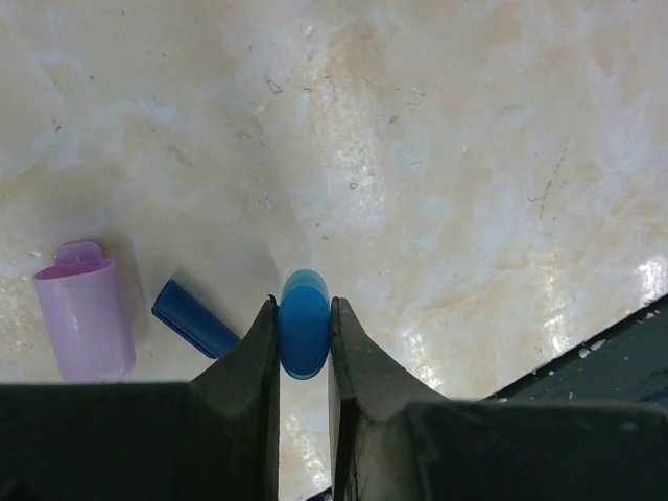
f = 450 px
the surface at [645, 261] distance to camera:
25 cm
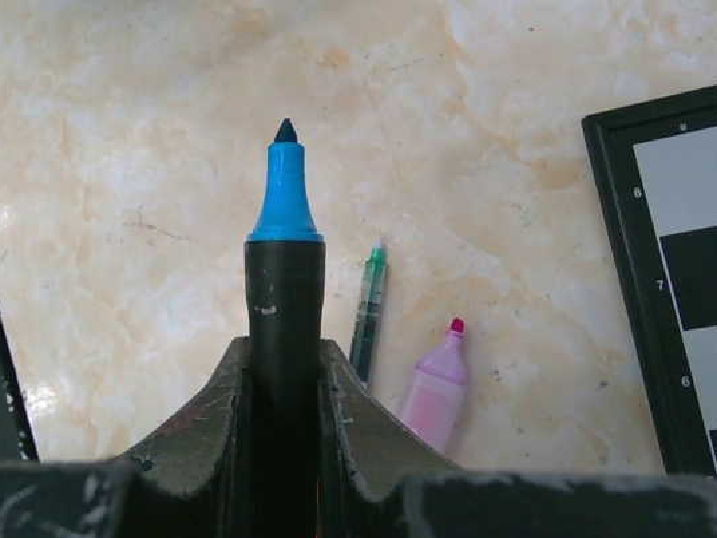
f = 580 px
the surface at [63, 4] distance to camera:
30 cm
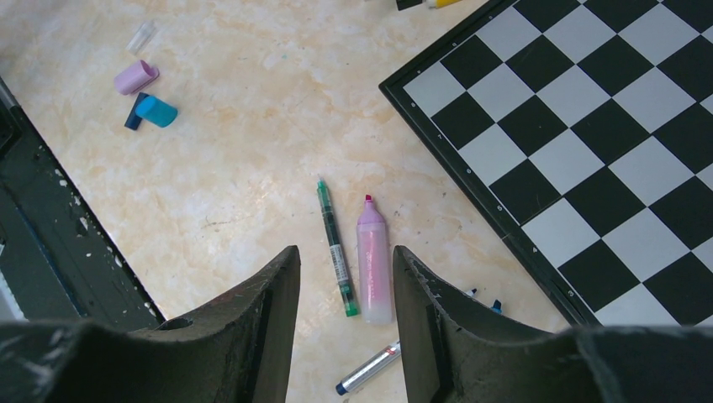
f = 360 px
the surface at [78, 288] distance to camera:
37 cm
